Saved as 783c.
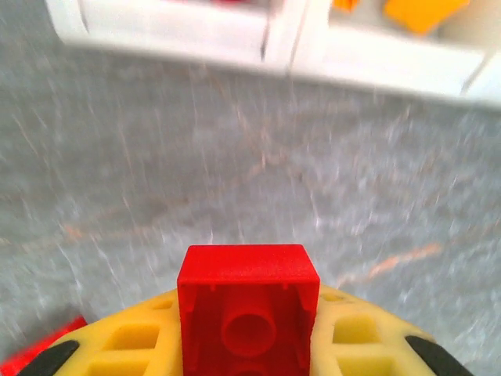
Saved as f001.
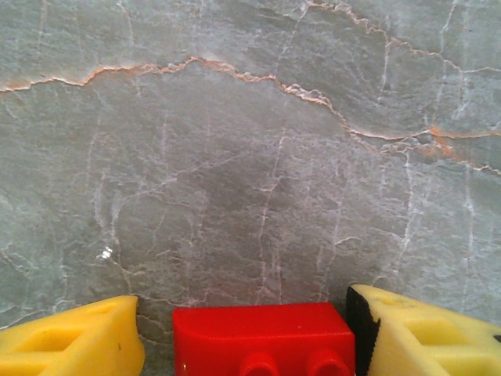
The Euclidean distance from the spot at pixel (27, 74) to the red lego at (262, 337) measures ninety-seven millimetres.
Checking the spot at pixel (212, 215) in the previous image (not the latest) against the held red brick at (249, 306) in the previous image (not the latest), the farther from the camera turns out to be the spot at pixel (212, 215) in the previous image (not the latest).
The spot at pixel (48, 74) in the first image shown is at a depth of one hundred eighty millimetres.
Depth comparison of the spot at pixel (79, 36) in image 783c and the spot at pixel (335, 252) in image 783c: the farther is the spot at pixel (335, 252) in image 783c.
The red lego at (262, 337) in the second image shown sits seventy-three millimetres from the camera.
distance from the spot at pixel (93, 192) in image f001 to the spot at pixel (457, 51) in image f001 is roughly one hundred sixteen millimetres
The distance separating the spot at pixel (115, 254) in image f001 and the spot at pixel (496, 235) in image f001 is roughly one hundred fifteen millimetres.
